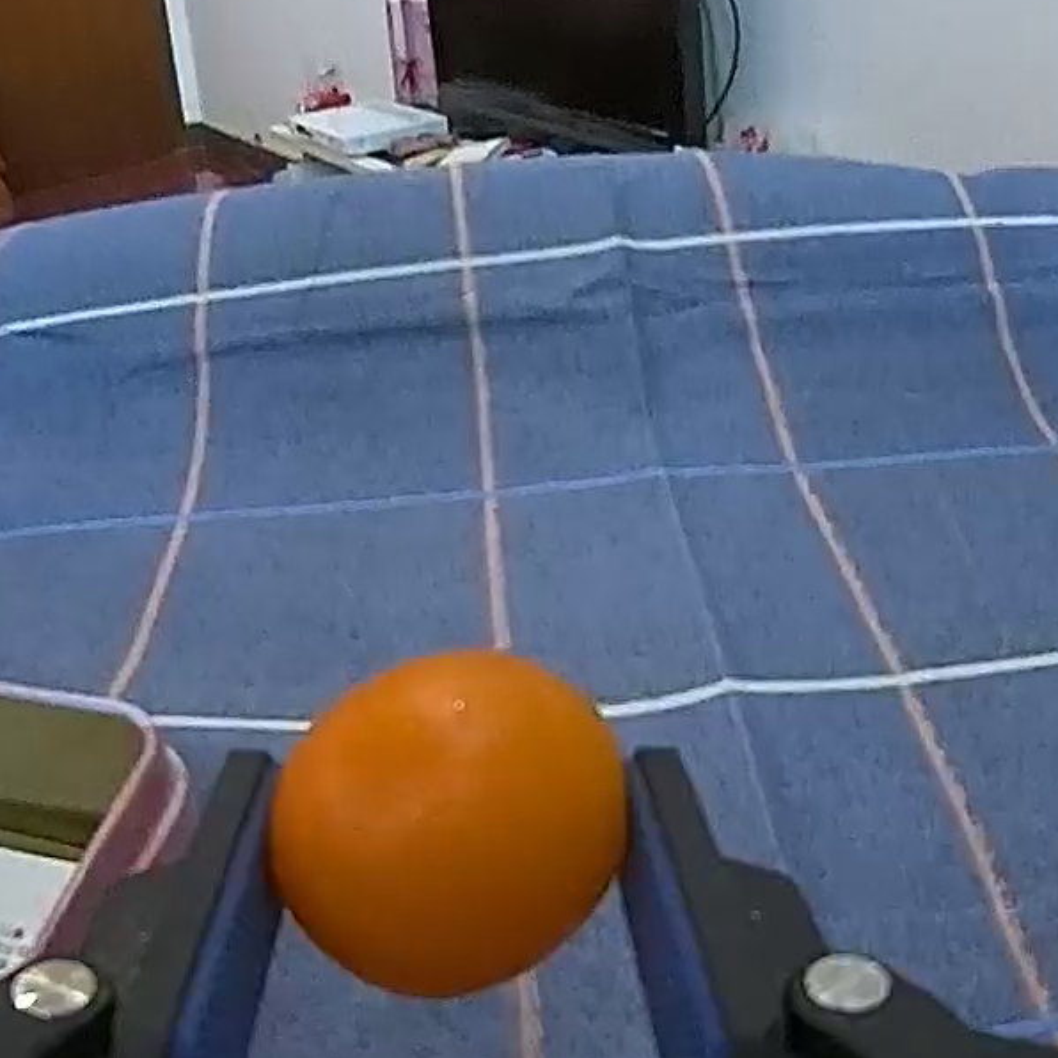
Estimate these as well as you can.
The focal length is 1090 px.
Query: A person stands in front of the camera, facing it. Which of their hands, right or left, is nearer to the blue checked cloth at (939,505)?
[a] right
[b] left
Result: b
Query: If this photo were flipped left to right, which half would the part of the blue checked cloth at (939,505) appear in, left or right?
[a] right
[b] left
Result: b
